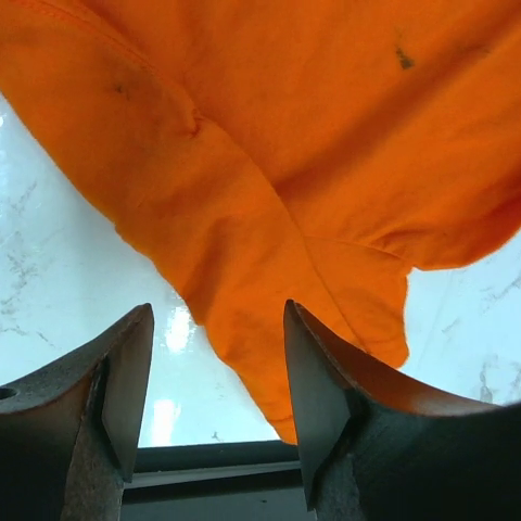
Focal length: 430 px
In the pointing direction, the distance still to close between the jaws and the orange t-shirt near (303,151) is 7.8 cm.
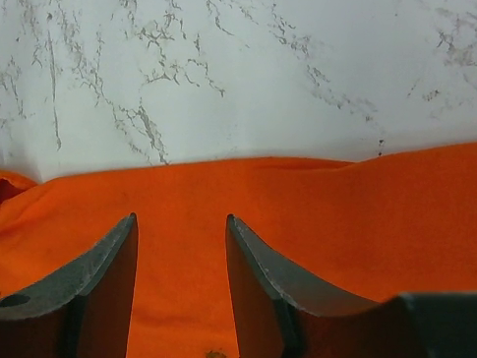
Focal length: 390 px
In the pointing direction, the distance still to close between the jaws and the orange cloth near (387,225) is 1.2 cm.
